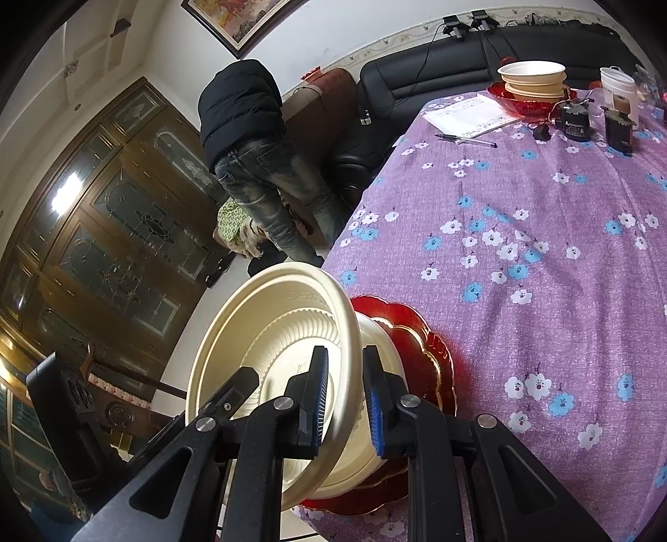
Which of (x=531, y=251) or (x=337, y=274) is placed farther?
(x=337, y=274)

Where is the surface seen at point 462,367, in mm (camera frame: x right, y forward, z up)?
(108, 200, -71)

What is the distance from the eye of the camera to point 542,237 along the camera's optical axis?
21.3 centimetres

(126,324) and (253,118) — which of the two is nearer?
(253,118)

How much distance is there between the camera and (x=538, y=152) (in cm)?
26.6

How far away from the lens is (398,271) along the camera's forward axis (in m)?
0.305

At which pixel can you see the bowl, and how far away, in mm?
[274, 333], 184 mm

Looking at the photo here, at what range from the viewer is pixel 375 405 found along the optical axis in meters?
0.080

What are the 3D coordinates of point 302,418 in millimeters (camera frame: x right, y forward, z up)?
(-12, 75, -43)

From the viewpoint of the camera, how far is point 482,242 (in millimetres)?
257

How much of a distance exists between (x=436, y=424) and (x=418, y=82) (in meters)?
1.595

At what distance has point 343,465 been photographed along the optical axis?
122 millimetres

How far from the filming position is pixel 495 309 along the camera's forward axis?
8.28 inches

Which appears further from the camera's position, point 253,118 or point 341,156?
point 341,156

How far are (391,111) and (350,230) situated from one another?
130.8cm

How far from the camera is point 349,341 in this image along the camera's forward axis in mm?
106

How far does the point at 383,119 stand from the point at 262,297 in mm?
1553

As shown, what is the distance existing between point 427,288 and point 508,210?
147 millimetres
